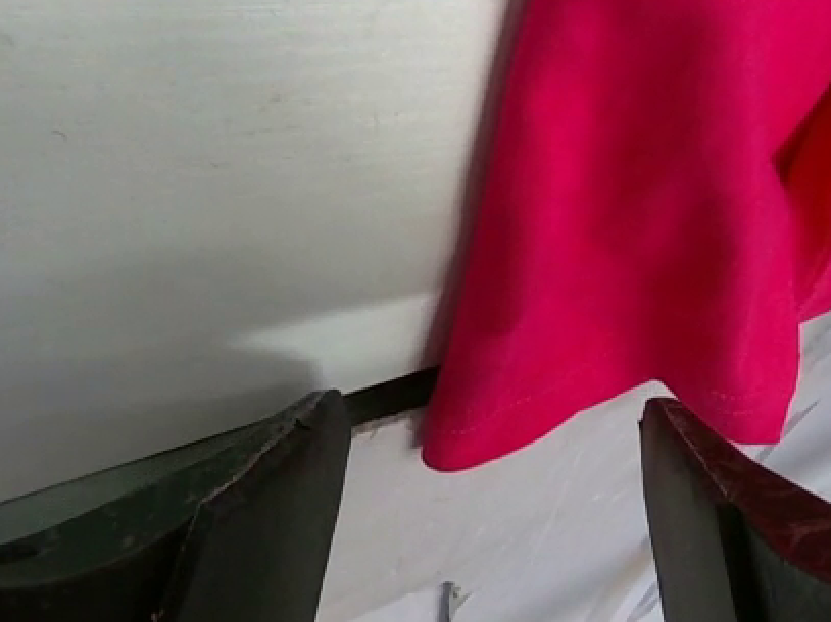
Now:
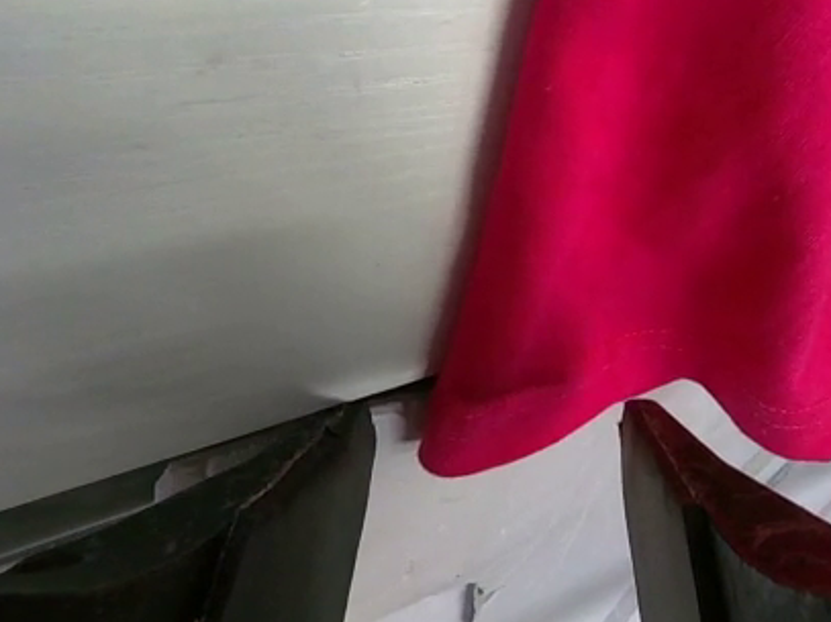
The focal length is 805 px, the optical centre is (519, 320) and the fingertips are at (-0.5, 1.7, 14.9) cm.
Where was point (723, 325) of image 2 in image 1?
[668, 320]
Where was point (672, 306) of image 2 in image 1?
[625, 305]
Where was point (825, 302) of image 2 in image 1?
[758, 297]
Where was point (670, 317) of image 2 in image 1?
[630, 313]
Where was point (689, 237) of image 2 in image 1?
[636, 243]
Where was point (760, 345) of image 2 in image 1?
[706, 334]
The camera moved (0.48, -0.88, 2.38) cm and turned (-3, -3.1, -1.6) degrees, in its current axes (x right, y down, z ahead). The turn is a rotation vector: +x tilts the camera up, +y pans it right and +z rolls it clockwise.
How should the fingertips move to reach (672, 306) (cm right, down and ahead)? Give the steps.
In image 1: (625, 305)
Lens distortion: small
With the camera's turn undone = (625, 305) rotated by (3, 3.1, 1.6) degrees = (671, 266)
Parallax in y = 266 - 306 = -40 px
Pixels from centre = 266 - 320 = -54 px
Depth = (focal length * move down - pixels from centre * move ahead) / parallax = (805 * (-0.88) - (-54) * 2.38) / (-40) = (-708.4 - (-128.52)) / (-40) = -579.88 / (-40) = 14.5 cm
Right of the camera = (x - centre x) * depth / focal length = (672 - 519) * 14.5 / 805 = 2.8 cm
Down from the camera = (y - centre y) * depth / focal length = (306 - 320) * 14.5 / 805 = -0.3 cm
Offset = (right, down, depth) - fingertips = (2.8, -0.3, 14.5) - (-0.5, 1.7, 14.9) = (3.3, -2.0, -0.4) cm
Would the fingertips close on that exact spot? maybe
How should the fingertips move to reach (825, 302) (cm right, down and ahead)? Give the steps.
In image 1: (758, 297)
Lens distortion: small
With the camera's turn undone = (758, 297) rotated by (3, 3.1, 1.6) degrees = (808, 261)
Parallax in y = 261 - 302 = -41 px
Pixels from centre = 261 - 320 = -59 px
Depth = (focal length * move down - pixels from centre * move ahead) / parallax = (805 * (-0.88) - (-59) * 2.38) / (-41) = (-708.4 - (-140.42)) / (-41) = -567.98 / (-41) = 13.9 cm
Right of the camera = (x - centre x) * depth / focal length = (825 - 519) * 13.9 / 805 = 5.3 cm
Down from the camera = (y - centre y) * depth / focal length = (302 - 320) * 13.9 / 805 = -0.3 cm
Offset = (right, down, depth) - fingertips = (5.3, -0.3, 13.9) - (-0.5, 1.7, 14.9) = (5.8, -2.0, -1.0) cm
Would the fingertips close on that exact spot? no
